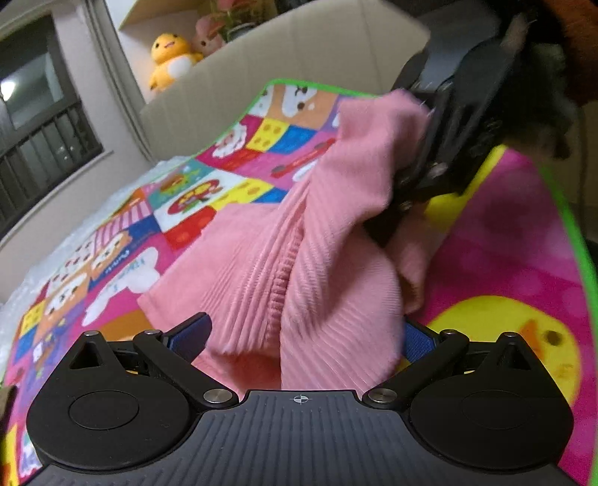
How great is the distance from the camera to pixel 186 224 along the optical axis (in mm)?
443

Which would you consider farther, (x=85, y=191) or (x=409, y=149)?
(x=85, y=191)

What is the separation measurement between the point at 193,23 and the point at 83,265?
152.2 cm

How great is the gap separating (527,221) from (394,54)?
0.431m

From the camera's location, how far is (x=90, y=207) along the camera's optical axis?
5.418ft

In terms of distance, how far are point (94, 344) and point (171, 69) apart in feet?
4.909

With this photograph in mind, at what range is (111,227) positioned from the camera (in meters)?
0.638

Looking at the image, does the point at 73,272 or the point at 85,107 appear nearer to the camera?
the point at 73,272

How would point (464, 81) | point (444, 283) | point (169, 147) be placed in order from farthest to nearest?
point (169, 147), point (444, 283), point (464, 81)

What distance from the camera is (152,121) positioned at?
1.133 m

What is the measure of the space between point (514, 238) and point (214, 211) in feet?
1.363

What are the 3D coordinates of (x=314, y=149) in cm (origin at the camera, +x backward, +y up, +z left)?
(-52.7, 19.4, -2.7)

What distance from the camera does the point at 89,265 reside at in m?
0.511

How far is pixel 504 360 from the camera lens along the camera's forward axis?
0.250 ft

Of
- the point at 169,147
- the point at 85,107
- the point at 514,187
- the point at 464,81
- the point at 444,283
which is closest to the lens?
the point at 464,81

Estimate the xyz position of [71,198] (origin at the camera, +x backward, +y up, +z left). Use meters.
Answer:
(-1.536, 0.369, 1.684)

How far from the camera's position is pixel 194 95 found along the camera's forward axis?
852mm

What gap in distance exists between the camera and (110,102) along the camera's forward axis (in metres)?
1.576

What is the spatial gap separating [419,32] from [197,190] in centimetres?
57.1

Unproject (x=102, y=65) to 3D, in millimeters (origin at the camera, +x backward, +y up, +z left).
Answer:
(-1379, 1390, 1506)

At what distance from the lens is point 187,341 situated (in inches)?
4.19

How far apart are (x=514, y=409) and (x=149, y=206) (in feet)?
2.566

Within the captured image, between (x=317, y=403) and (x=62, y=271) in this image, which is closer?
(x=317, y=403)
